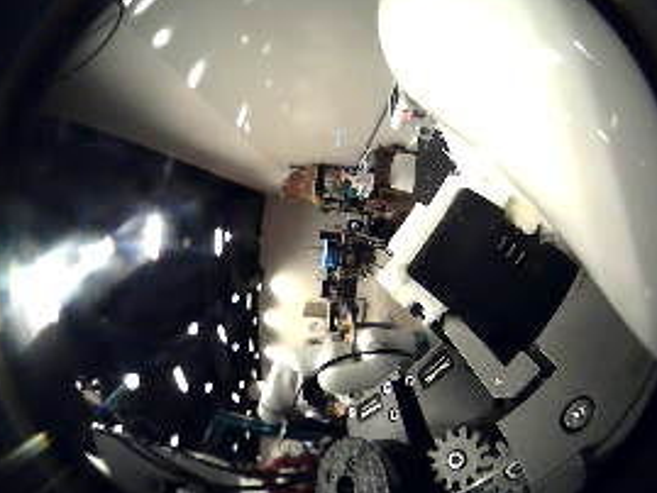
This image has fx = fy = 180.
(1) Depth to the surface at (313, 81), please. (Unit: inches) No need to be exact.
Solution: About 34 inches.
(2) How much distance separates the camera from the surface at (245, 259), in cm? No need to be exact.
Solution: About 578 centimetres.
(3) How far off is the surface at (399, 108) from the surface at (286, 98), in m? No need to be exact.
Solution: About 0.91 metres.
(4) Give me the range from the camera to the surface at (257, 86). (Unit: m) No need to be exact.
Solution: About 0.93 metres.
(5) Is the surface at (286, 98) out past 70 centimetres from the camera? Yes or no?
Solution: Yes.
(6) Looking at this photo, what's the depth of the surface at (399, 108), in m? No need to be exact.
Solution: About 0.57 metres.
